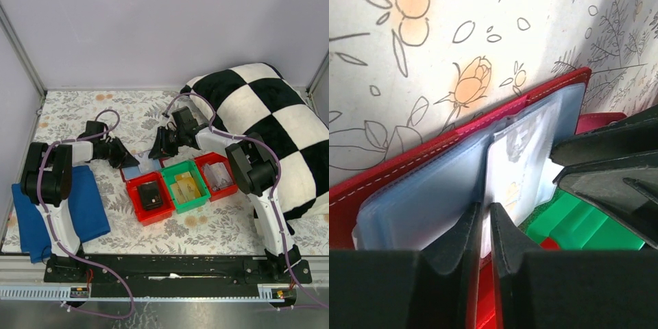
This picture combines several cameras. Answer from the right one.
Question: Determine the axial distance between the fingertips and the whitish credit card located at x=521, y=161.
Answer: Approximately 0.7 inches.

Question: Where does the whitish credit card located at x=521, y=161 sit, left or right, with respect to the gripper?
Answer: Confirmed: right.

